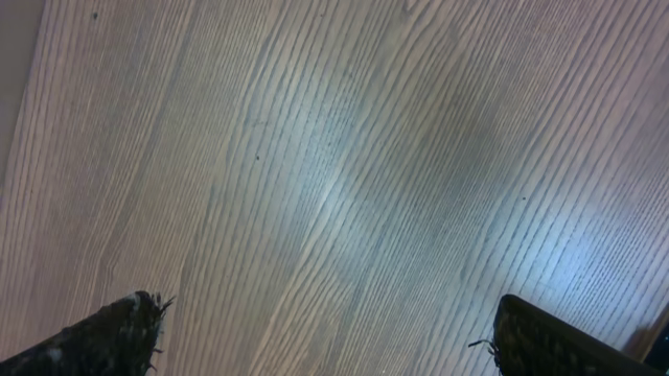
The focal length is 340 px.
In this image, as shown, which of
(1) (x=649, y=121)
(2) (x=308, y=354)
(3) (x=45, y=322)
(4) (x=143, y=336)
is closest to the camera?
(4) (x=143, y=336)

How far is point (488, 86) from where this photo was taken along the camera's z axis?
329 mm

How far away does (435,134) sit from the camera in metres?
0.342

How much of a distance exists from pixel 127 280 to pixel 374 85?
0.373 metres

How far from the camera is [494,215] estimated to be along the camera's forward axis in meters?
0.345

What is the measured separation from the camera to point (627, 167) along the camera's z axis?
0.322 m

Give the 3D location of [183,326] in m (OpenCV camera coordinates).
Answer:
(-0.180, 0.171, 0.411)

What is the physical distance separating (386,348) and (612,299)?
23.6 cm

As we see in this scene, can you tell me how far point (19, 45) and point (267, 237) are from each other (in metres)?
0.352

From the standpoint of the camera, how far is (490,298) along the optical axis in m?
0.356

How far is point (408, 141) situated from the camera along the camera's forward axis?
13.64 inches

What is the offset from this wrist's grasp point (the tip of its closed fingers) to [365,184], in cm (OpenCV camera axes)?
(3.6, -3.7, 26.4)

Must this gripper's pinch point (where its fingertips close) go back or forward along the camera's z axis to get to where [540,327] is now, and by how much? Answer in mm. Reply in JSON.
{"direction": "back", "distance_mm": 18}

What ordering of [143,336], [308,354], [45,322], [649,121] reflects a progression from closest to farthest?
[143,336]
[649,121]
[308,354]
[45,322]

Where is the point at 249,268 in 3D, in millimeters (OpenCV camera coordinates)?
(-94, 95, 389)

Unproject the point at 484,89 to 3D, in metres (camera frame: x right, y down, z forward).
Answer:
(0.150, -0.095, 0.330)

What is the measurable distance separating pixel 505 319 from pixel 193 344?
0.417m

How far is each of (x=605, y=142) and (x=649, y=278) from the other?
143 millimetres

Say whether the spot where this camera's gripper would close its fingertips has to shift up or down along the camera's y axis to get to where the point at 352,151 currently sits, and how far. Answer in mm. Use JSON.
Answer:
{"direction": "up", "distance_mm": 71}

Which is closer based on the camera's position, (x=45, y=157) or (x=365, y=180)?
(x=365, y=180)

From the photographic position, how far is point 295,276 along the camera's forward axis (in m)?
0.383

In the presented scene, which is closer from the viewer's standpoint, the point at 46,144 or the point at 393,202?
the point at 393,202

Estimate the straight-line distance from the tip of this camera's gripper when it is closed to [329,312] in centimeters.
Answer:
30.8

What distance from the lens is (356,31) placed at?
33.9 cm

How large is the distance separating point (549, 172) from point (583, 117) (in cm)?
6.0

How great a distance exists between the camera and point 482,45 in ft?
1.067

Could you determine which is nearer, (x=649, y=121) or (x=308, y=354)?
(x=649, y=121)
